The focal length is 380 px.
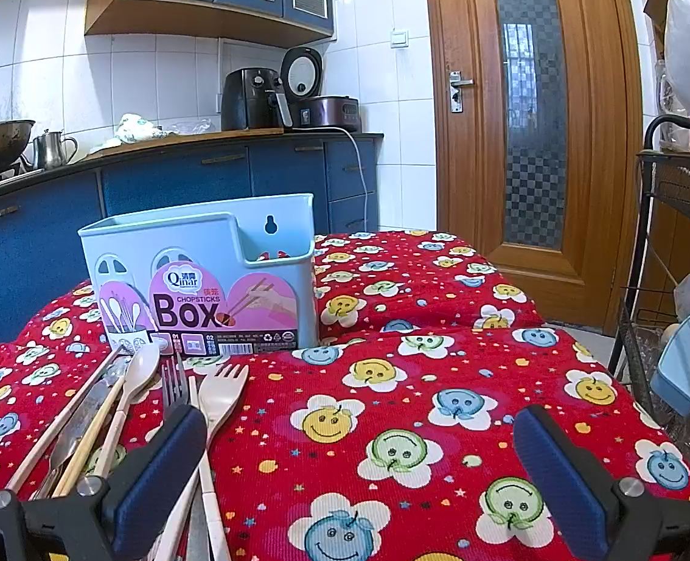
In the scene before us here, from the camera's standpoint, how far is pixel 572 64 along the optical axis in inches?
41.58

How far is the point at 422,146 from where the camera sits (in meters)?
1.529

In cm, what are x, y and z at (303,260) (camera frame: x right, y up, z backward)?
(-2.8, 1.4, -25.5)

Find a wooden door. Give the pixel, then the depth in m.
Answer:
[533, 109], 1.209 m

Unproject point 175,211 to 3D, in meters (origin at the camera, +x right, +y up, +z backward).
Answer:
(-0.145, 0.060, -0.294)

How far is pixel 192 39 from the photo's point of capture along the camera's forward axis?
124.0 cm

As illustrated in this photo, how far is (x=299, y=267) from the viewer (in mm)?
255

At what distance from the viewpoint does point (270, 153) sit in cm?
111.6

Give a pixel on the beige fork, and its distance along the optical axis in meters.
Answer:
[219,396], 0.197 meters

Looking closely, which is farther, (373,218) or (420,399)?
(373,218)

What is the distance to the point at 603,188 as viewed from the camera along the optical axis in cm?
115.6

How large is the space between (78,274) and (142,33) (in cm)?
103.4

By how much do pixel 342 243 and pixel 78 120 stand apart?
3.716ft

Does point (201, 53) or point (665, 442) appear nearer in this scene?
point (665, 442)

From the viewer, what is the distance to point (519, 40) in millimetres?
1131

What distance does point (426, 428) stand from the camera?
0.177 m

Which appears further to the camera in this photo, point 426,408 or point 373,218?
point 373,218

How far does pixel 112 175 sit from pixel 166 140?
0.506 ft

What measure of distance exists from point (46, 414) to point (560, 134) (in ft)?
5.192
